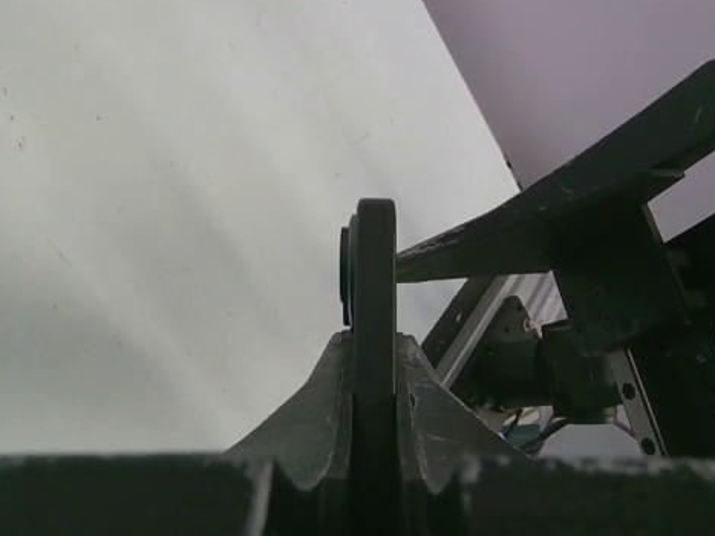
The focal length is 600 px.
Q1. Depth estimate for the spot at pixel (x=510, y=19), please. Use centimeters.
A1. 69.2

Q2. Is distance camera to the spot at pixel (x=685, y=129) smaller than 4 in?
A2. no

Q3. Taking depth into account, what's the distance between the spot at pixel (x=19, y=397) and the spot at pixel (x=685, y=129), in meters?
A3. 0.316

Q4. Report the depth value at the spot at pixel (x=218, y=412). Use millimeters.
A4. 381

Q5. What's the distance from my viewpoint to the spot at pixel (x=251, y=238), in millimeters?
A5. 428

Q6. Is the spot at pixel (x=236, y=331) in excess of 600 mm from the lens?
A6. no

